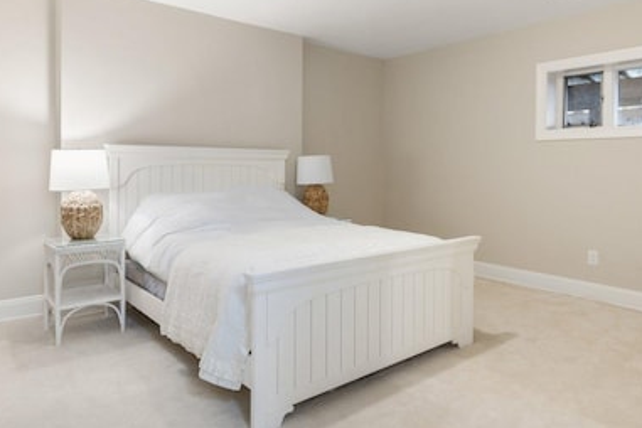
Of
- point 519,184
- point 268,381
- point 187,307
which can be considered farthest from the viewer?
point 519,184

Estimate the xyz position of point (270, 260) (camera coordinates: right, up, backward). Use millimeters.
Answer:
(-229, -205, -2258)

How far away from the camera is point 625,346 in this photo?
2.87m

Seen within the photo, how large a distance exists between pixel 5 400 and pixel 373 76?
438 centimetres

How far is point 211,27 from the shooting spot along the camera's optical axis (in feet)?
13.0

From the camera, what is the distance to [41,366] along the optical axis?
8.70 ft

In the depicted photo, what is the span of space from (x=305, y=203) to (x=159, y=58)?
177 centimetres

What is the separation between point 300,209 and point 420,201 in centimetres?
186

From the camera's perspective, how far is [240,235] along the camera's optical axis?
3004mm

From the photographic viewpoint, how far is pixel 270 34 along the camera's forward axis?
4.29 m

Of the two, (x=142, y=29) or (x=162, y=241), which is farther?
(x=142, y=29)

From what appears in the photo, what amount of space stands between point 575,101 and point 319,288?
125 inches

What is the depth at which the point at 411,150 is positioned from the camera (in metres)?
5.22

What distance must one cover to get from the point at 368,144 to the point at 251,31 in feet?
6.18

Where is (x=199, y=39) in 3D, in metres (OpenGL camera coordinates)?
(-0.99, 1.44, -3.90)

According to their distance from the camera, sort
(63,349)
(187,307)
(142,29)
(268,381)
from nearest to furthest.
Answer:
(268,381) < (187,307) < (63,349) < (142,29)

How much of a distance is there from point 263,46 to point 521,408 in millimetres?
3456

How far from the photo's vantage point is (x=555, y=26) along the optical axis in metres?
3.89

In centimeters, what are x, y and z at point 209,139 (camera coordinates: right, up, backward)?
(-93, 64, -408)

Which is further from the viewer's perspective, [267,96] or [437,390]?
[267,96]

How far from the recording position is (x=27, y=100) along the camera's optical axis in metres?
3.36

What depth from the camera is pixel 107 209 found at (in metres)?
3.52

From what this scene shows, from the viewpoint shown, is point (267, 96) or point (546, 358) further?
point (267, 96)
